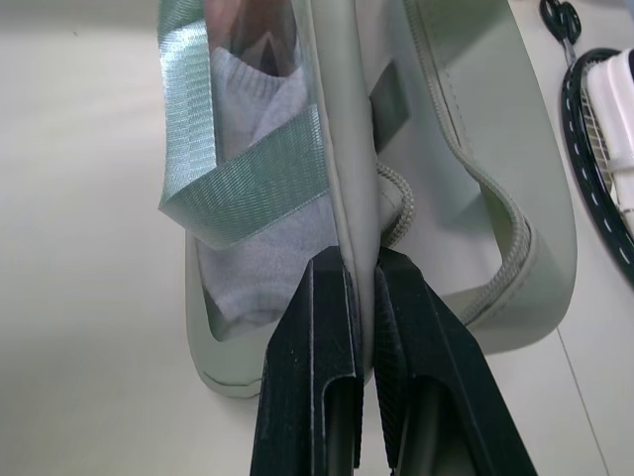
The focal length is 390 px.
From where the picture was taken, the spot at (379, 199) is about 84 millimetres away.
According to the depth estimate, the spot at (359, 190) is 81 millimetres from the camera.
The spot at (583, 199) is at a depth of 391 millimetres.
